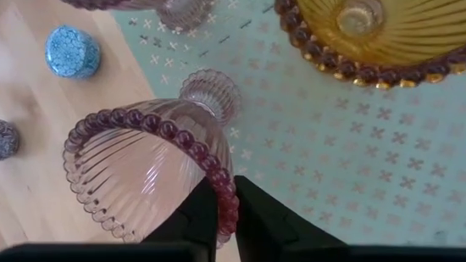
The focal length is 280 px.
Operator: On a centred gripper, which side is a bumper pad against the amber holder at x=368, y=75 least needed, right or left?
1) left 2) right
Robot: 1
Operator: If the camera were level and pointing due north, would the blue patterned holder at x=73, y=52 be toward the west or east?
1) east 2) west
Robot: 2
